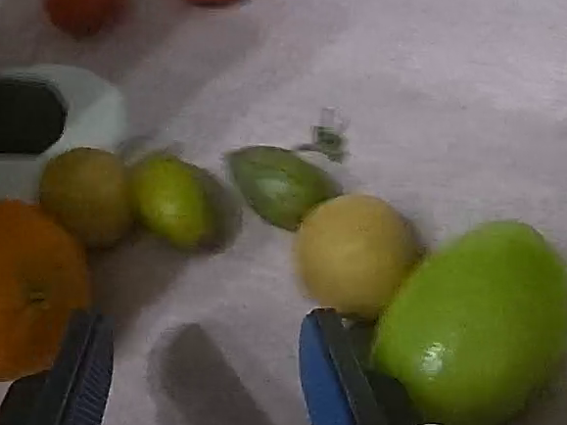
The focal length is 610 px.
The tan round fruit at column 86, row 195 measures 2.4 centimeters across.
In this photo, of the green fruit at column 472, row 337 and the tan round fruit at column 86, row 195, the more distant one is the tan round fruit.
The vector from the tan round fruit at column 86, row 195 to the green fruit at column 472, row 337 has a length of 9.8 centimeters.
